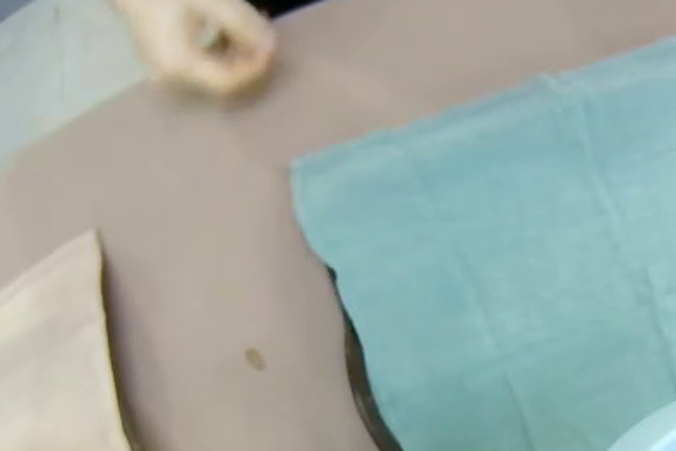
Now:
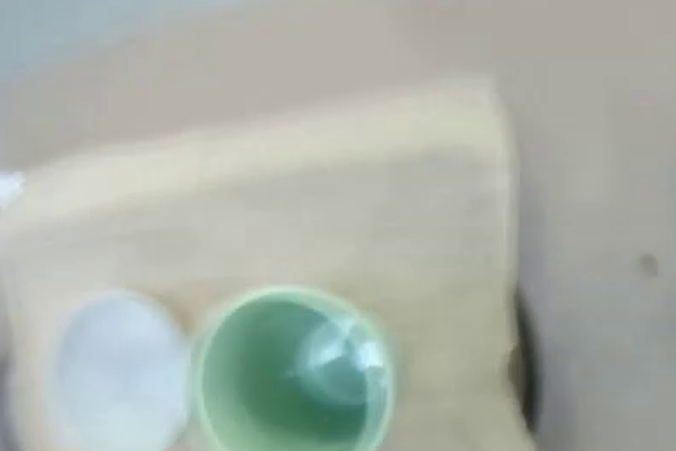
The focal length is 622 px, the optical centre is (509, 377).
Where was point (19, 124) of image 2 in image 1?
out of view
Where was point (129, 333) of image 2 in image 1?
out of view
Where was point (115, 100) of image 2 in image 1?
out of view
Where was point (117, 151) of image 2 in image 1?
out of view
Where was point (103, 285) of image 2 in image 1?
out of view
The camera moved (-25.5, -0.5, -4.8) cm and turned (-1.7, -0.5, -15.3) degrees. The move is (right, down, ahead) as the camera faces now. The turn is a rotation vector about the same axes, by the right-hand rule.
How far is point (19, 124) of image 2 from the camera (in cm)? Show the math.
Same point in image 1: out of view, so can't triangulate
Depth by eye ≈ 34.5 cm
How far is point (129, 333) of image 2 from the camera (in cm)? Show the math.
Same point in image 1: out of view, so can't triangulate
Depth by eye ≈ 36.4 cm
